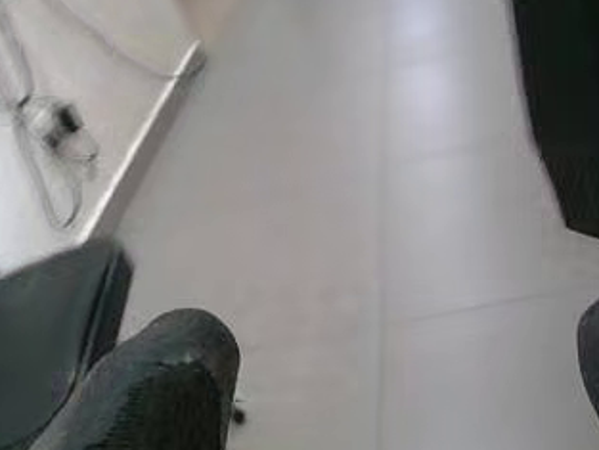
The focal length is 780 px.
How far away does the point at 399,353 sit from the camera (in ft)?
3.484

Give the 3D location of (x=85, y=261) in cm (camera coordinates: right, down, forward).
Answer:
(-23.7, 4.4, 88.5)

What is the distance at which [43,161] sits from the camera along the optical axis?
1456mm

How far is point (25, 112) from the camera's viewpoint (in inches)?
56.66

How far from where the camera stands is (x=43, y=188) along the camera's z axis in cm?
144.1

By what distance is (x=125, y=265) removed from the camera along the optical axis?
904 mm

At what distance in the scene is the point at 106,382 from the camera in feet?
0.263

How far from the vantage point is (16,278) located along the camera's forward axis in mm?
905

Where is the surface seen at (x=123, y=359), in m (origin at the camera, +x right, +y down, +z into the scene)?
(-0.019, 0.015, 0.084)

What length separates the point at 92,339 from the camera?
2.632 feet

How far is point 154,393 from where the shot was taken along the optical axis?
77 mm

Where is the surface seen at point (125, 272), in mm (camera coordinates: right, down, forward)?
(-196, 58, 901)
